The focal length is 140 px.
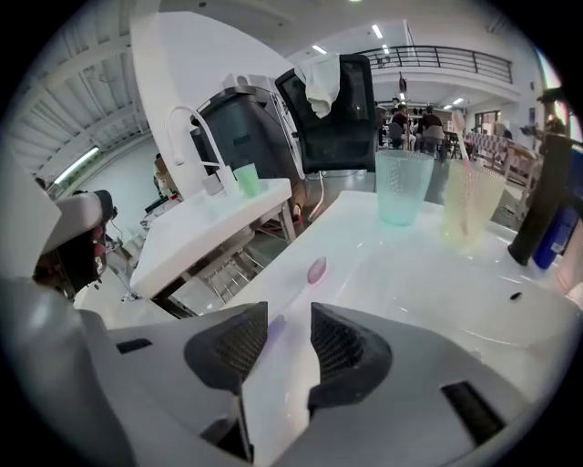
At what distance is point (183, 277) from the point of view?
0.26 m

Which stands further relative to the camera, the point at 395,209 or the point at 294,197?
the point at 294,197

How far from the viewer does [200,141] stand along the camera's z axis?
82.9cm

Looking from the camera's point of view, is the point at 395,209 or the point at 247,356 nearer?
the point at 247,356

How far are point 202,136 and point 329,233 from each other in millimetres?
1174

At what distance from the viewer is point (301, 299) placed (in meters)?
0.13

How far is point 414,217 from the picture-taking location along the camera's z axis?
0.16m

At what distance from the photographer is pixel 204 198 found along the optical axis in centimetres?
65.5

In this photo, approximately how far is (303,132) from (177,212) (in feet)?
2.85

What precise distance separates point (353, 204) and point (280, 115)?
1.03m

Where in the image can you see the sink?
(428, 274)

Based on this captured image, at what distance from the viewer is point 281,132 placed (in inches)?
33.69

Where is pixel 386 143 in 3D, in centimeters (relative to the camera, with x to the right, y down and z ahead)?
(317.4, -300.5, 332.3)

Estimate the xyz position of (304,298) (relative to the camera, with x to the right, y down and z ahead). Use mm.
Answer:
(18, 62, 134)

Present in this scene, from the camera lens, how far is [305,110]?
60.7 centimetres

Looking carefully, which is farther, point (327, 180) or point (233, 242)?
point (327, 180)

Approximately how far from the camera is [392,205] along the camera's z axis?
166 mm

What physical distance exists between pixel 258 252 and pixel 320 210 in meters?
0.66
